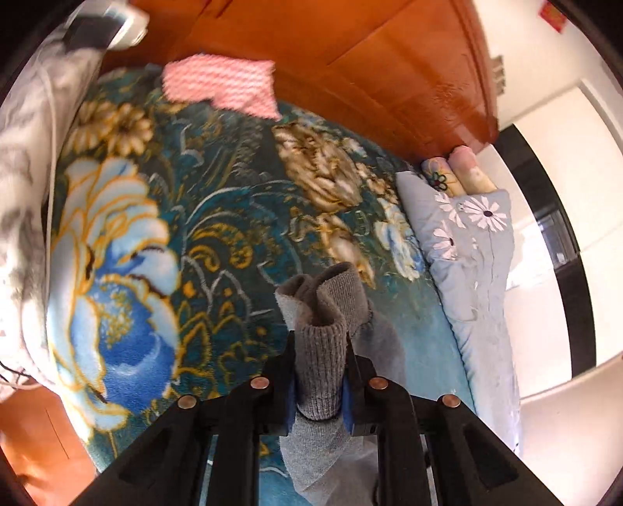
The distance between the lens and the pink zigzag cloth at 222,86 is 26 centimetres.
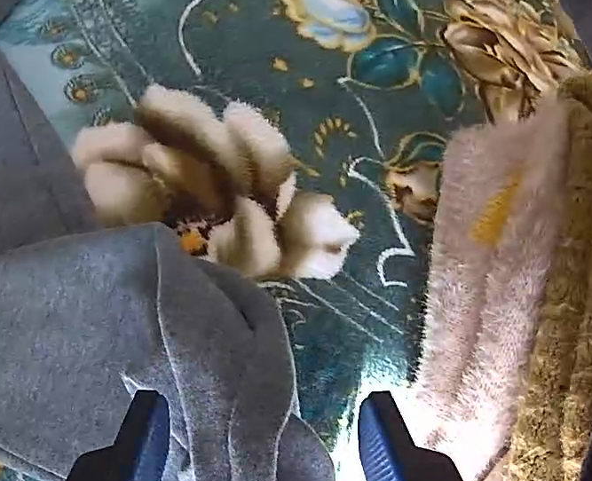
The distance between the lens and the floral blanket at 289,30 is 35 centimetres.
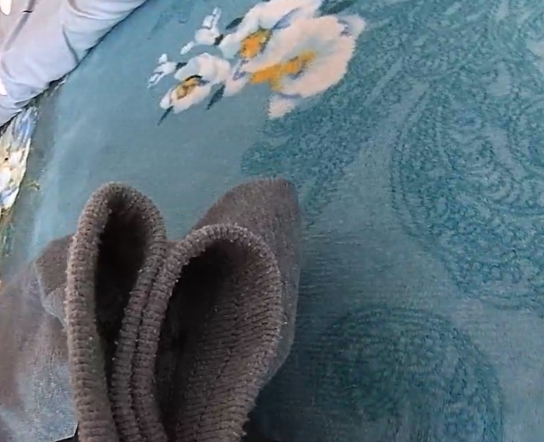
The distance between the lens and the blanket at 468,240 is 15 centimetres.
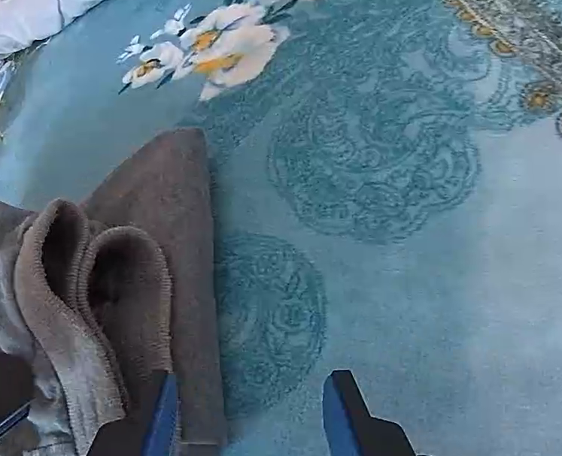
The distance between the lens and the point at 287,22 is 31 centimetres.
